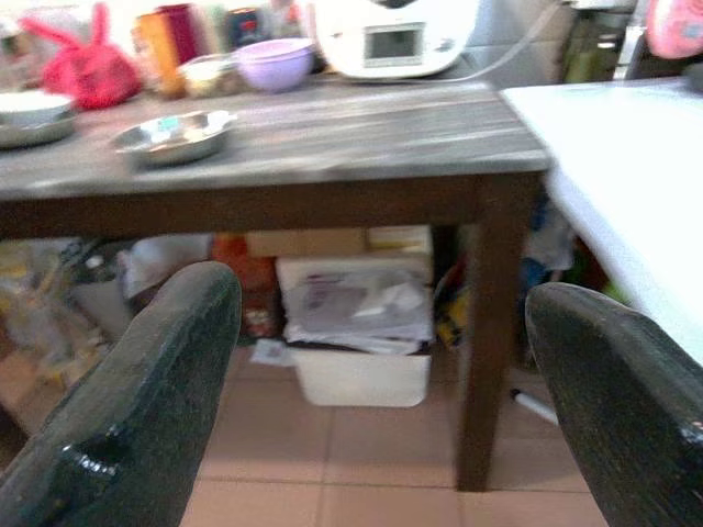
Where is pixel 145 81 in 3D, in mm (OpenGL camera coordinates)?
(-457, 390, -959)

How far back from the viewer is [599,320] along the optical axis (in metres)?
0.079

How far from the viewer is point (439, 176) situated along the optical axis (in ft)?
1.633

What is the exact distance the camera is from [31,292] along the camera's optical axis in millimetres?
1015

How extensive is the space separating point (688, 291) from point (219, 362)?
289mm

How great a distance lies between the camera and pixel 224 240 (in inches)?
45.89

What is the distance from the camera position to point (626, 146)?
1.567 feet

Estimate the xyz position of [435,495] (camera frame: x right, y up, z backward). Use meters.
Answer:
(0.157, -0.469, -0.894)

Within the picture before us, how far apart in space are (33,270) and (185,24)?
727 mm

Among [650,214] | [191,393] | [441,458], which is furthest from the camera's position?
[441,458]

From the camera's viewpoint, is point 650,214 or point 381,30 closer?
point 650,214

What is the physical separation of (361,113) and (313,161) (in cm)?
20.7

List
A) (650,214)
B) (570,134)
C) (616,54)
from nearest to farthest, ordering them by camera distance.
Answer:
(650,214) < (570,134) < (616,54)

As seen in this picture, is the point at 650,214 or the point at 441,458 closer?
the point at 650,214

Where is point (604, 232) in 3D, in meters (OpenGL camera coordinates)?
(0.202, 0.025, -0.363)

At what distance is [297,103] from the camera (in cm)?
76.4

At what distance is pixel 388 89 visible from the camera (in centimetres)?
79.4

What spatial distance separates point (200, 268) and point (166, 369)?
0.112ft

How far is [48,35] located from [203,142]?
0.599 meters

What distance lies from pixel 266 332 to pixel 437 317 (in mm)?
489

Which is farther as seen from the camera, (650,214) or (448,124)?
(448,124)

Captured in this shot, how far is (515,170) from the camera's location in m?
0.482

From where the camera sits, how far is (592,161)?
1.473 feet
